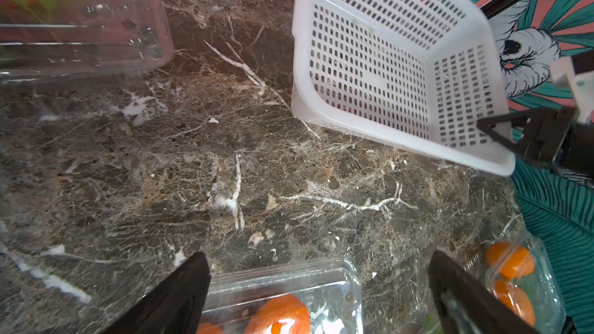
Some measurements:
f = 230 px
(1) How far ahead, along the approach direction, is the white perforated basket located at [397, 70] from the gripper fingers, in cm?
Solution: Approximately 34cm.
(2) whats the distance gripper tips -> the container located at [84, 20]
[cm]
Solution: About 27cm.
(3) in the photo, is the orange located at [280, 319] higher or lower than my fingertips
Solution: The orange located at [280, 319] is lower in the photo.
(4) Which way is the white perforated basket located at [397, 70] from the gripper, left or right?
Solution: Confirmed: right.
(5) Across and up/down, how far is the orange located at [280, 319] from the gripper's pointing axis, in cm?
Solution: Go 3cm to the left and 12cm down.
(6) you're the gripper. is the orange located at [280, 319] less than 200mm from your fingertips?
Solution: Yes
